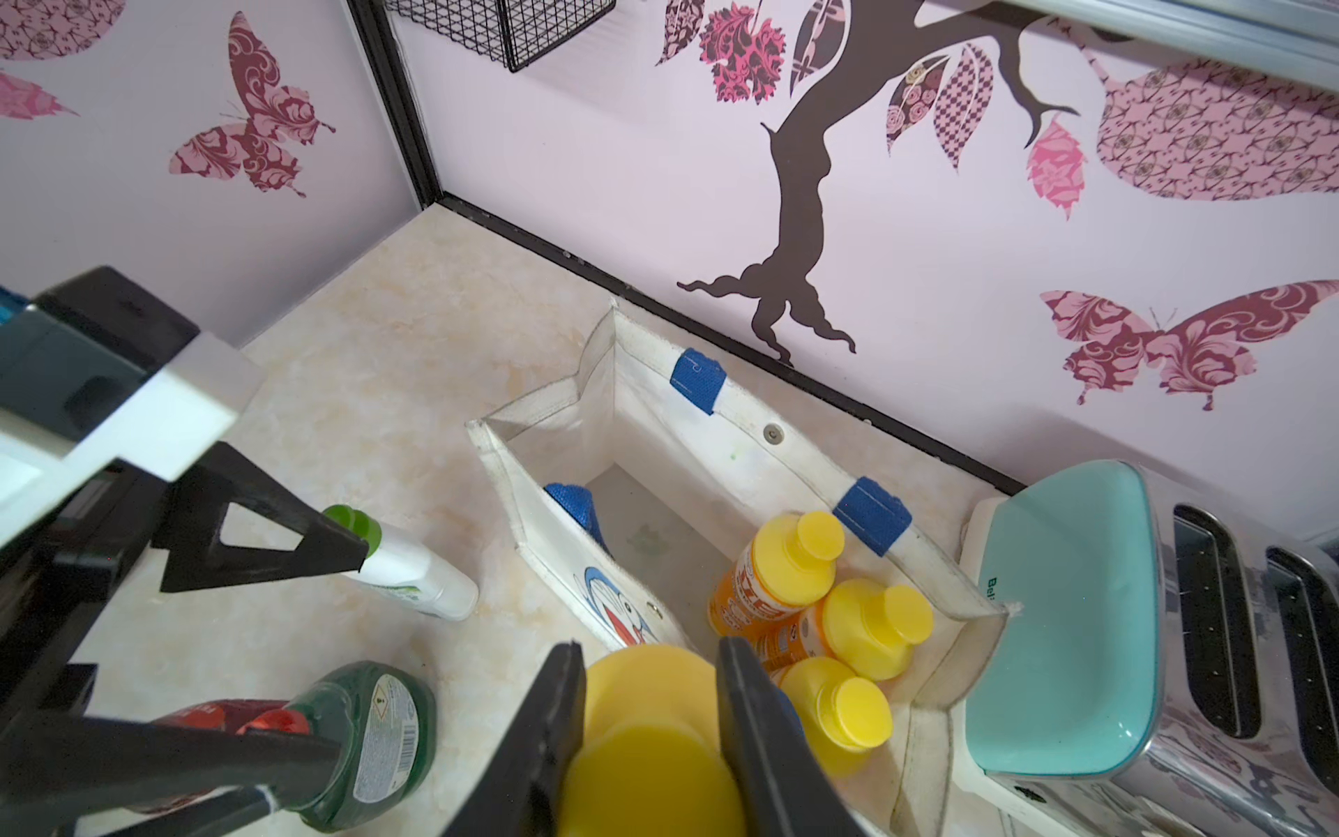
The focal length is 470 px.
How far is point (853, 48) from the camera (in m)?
0.40
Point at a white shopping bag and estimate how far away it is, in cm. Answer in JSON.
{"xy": [690, 463], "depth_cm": 41.5}
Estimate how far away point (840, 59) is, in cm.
41.0
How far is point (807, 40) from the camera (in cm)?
41.1
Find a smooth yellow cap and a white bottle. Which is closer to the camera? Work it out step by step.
Smooth yellow cap: pixel (853, 704), depth ~ 23.3 cm
White bottle: pixel (406, 570), depth ~ 33.5 cm
Compare the depths: 23.3 < 33.5
Closer: smooth yellow cap
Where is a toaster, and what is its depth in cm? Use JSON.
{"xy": [1146, 716], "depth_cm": 28.9}
